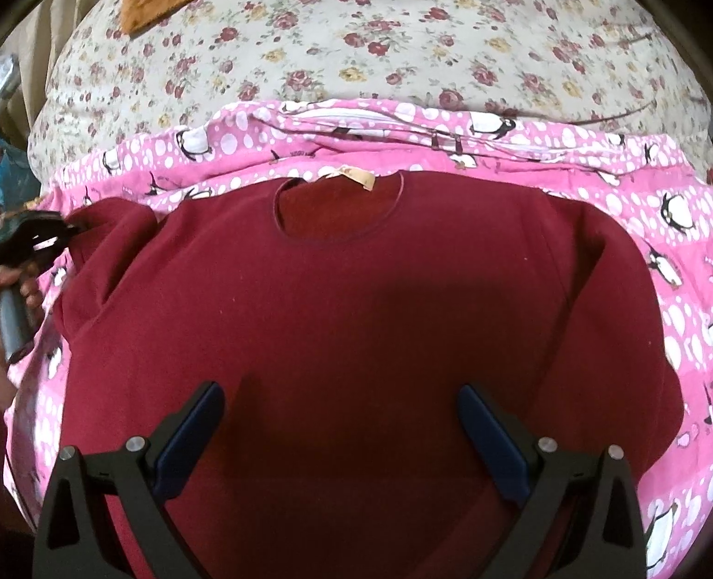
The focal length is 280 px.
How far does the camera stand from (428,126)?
226 millimetres

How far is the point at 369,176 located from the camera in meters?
0.223

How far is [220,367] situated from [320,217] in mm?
121

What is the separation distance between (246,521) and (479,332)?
0.447ft

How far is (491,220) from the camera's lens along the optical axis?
0.169 meters

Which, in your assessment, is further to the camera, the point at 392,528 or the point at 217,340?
the point at 217,340

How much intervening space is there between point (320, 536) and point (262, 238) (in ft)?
0.586

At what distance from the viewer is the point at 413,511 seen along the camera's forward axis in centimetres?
8.2

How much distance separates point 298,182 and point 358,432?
0.209m

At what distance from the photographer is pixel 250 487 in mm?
91

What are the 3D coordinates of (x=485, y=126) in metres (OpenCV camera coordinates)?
(0.128, -0.159, 0.221)

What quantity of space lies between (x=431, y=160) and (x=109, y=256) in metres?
0.304

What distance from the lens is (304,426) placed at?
0.357ft

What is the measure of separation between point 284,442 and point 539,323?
0.443 ft

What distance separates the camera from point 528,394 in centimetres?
10.4

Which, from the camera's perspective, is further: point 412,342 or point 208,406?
point 412,342

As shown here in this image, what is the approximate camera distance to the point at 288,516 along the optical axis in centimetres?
8.3

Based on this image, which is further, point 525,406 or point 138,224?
point 138,224

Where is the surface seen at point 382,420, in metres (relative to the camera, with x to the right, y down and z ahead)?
(0.011, 0.054, 0.107)

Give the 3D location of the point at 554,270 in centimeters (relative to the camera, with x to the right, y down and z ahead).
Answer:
(11.7, -1.3, 13.8)

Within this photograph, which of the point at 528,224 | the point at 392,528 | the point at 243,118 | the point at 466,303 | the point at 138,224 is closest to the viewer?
the point at 392,528

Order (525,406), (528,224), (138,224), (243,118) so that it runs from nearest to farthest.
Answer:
(525,406) < (528,224) < (138,224) < (243,118)

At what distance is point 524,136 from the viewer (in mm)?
211
